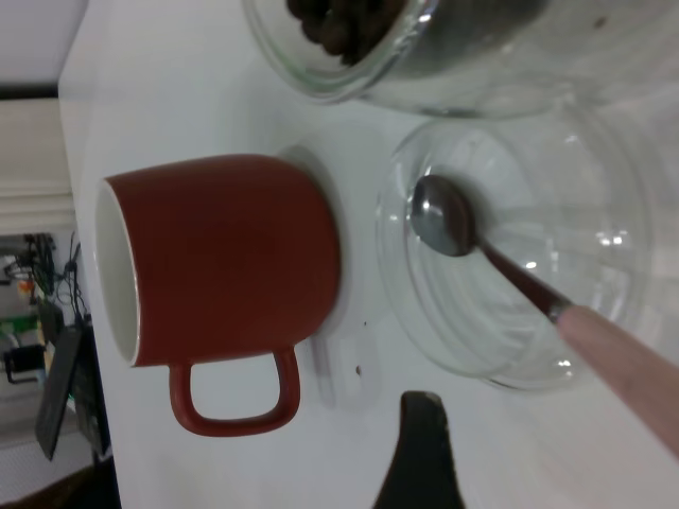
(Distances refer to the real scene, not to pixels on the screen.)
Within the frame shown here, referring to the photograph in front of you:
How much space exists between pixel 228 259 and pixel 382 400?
0.088 m

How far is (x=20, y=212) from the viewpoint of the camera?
0.847m

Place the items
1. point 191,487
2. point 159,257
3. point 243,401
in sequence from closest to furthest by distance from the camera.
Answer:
1. point 159,257
2. point 243,401
3. point 191,487

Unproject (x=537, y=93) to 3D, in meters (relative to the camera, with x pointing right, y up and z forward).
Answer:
(0.056, 0.046, 0.180)

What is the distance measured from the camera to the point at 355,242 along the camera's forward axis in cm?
27.3

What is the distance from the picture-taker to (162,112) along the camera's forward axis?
0.476 meters

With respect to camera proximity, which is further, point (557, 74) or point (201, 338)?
point (201, 338)

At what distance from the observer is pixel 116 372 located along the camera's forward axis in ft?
2.547

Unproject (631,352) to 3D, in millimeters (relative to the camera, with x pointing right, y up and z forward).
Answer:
(59, -18, 129)

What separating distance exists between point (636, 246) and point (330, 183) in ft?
0.485

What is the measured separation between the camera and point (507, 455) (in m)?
0.212

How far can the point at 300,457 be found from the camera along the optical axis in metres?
0.352

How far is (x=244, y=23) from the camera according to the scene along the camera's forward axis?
1.105 ft

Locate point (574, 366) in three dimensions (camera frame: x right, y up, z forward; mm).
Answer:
(68, -30, 184)

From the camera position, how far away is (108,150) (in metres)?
0.644

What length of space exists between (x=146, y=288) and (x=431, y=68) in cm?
14.8

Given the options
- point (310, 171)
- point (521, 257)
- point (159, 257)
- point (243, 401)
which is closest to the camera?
point (521, 257)

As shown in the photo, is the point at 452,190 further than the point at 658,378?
Yes

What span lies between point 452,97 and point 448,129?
0.011 meters

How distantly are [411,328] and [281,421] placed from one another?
0.086 meters

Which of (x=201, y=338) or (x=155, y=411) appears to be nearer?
(x=201, y=338)

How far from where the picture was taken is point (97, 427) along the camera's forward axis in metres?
1.279

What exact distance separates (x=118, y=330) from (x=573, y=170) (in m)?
0.207
